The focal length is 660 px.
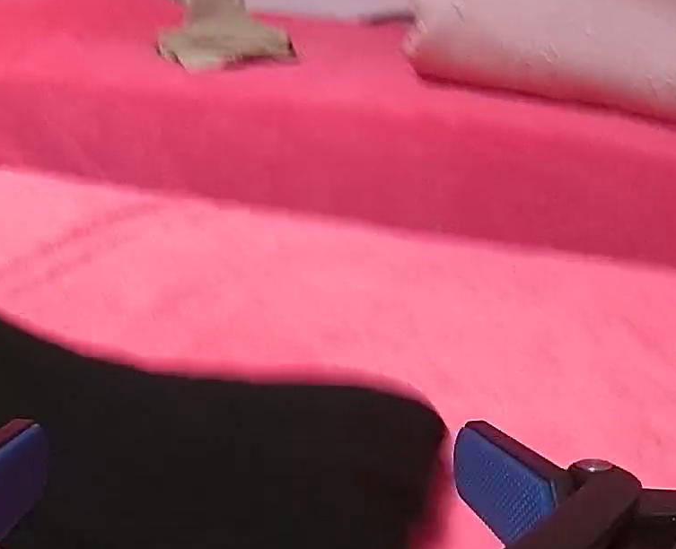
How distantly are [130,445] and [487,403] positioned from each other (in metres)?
0.172

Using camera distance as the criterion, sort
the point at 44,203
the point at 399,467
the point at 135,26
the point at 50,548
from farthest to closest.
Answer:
the point at 135,26 → the point at 44,203 → the point at 399,467 → the point at 50,548

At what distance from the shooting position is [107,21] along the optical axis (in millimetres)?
1116

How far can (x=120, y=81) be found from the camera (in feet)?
3.079

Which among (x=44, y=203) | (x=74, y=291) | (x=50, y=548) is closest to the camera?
(x=50, y=548)

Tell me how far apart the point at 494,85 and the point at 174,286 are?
0.632m

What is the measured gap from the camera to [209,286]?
0.414 metres

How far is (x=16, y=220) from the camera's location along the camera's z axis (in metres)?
0.478

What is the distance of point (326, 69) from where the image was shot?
100.8 centimetres

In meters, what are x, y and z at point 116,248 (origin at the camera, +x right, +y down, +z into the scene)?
(-0.153, -0.018, 0.449)

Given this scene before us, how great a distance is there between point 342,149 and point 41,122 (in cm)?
48.6

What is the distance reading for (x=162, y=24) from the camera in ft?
3.856

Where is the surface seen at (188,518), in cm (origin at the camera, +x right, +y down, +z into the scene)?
(-5.5, 9.4, 24.1)

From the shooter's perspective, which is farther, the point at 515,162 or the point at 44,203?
the point at 515,162

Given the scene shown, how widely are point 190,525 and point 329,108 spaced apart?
0.697 m

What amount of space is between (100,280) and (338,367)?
0.172 m

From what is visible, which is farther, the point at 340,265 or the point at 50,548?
the point at 340,265

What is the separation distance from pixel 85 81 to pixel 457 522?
2.938 ft

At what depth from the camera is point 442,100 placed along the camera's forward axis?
0.885 meters

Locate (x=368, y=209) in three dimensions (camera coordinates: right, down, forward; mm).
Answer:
(40, -84, 871)

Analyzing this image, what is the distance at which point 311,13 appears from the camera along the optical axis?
145.6 centimetres

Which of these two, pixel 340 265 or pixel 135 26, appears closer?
pixel 340 265

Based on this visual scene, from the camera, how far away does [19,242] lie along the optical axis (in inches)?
17.59
